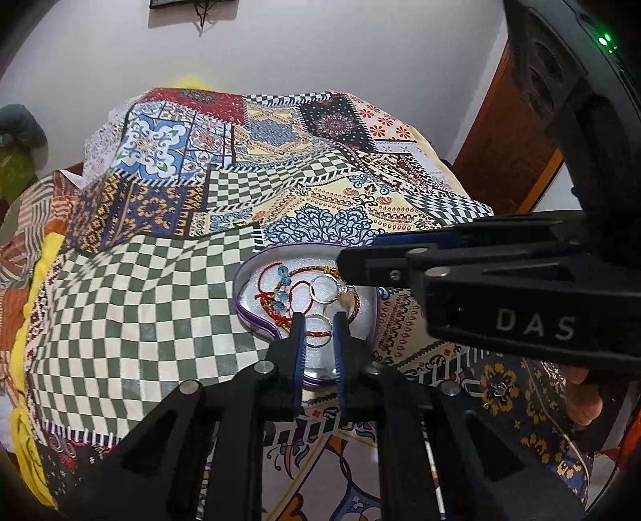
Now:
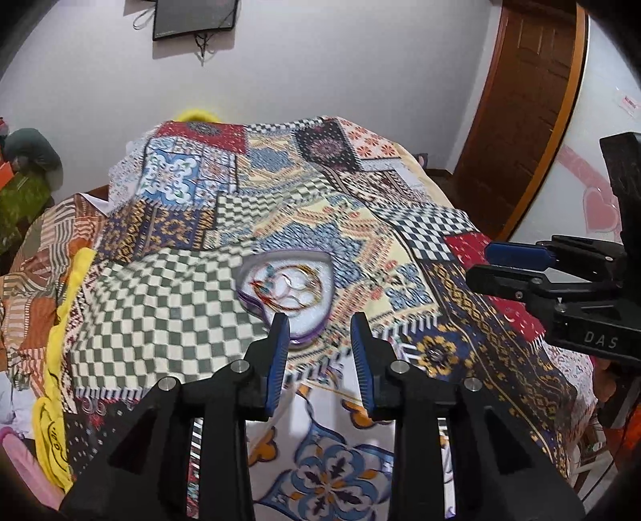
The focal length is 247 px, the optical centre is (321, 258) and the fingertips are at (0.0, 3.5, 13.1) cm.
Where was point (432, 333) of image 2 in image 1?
[492, 360]
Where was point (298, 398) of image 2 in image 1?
[329, 455]
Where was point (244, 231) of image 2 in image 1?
[242, 213]
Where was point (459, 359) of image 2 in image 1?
[520, 390]
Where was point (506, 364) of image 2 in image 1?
[557, 390]
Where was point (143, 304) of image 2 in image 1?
[104, 317]
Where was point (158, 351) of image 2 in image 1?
[127, 389]
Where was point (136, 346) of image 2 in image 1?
[100, 377]
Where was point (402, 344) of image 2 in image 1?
[466, 380]
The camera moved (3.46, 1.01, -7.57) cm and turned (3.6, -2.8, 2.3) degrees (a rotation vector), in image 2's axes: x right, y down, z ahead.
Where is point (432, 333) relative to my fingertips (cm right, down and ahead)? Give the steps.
Match in image 1: (492, 360)
Lens distortion: too large to triangulate
Depth ≈ 20.6 cm
Right of the camera ≈ 10.4 cm
Down from the camera ≈ 7.0 cm
Offset = (right, down, depth) - fingertips = (10.4, 7.0, 20.6) - (0.0, 3.5, 13.1) = (10.4, 3.5, 7.5) cm
Between the fingers? no
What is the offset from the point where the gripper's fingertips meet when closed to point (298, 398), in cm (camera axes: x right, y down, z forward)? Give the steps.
Match in image 1: (329, 455)
Lens distortion: too large to triangulate
Depth ≈ 18.3 cm
Right of the camera ≈ -1.9 cm
Down from the camera ≈ 11.9 cm
Offset = (right, down, depth) - fingertips = (-1.9, 11.9, 18.3) - (0.0, 3.5, 13.1) = (-1.9, 8.4, 5.2) cm
Between the fingers? no
